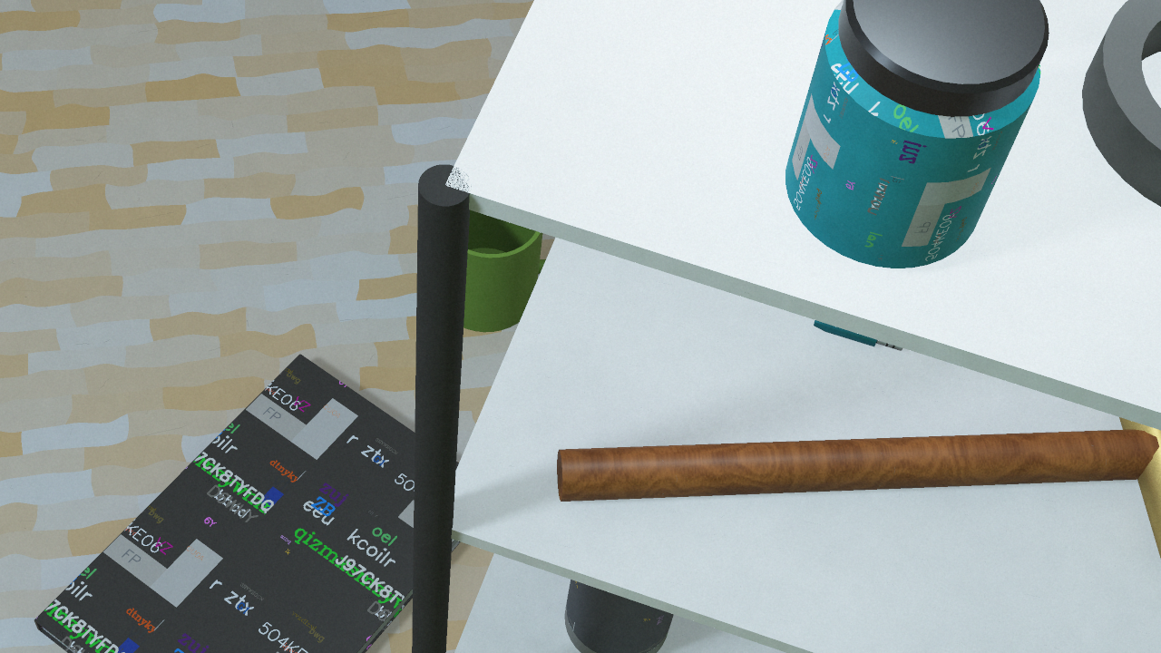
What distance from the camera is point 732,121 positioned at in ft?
2.125

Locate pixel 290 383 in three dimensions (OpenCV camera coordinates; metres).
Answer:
(-0.193, 0.038, 1.171)

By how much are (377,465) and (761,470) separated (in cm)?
37.2

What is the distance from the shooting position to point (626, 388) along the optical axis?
2.915 ft

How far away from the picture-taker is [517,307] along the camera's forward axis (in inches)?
47.68

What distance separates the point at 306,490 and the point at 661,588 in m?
0.368

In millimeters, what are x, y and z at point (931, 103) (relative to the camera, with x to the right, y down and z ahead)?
(108, -69, 542)

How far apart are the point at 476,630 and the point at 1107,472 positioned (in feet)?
1.349

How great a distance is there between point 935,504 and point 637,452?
0.153 metres

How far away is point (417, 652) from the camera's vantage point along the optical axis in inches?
37.38

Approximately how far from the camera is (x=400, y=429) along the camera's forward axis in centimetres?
115.8

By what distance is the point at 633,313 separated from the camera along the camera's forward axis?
35.99 inches

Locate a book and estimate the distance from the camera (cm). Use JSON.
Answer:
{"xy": [262, 537], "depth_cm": 110.7}

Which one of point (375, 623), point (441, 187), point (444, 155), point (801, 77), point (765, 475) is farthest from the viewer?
point (444, 155)

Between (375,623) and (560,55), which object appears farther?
(375,623)

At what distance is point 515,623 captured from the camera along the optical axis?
1.095 meters

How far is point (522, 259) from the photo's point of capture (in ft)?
3.823

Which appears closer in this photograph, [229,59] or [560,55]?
[560,55]
